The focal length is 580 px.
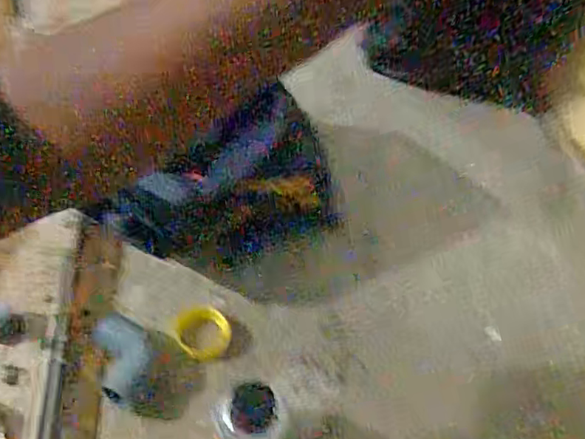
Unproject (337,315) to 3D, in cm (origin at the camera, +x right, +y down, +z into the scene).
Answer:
(5.3, 12.3, 74.2)

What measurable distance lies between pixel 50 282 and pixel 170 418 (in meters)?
0.292

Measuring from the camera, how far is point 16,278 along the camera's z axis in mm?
734

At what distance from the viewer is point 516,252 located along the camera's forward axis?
70.9 centimetres

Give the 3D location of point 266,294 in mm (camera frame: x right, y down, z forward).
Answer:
(-35, 95, 725)

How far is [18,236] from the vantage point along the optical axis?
72.7cm

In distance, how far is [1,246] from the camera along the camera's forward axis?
73.5 centimetres

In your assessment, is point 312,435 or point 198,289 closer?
point 312,435

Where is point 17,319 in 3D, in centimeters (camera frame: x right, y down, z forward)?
(-34.3, 12.5, 67.7)

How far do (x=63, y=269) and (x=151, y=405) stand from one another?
263mm

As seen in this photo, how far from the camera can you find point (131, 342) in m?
0.606

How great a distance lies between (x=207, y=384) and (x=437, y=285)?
1.017ft

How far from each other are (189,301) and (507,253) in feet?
1.261

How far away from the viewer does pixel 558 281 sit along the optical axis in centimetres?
69.1

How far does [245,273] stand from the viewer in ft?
2.311

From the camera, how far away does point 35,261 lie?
2.411 ft

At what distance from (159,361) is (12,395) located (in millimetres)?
193

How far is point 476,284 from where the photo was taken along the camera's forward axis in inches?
28.43

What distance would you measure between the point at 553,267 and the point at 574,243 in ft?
0.105
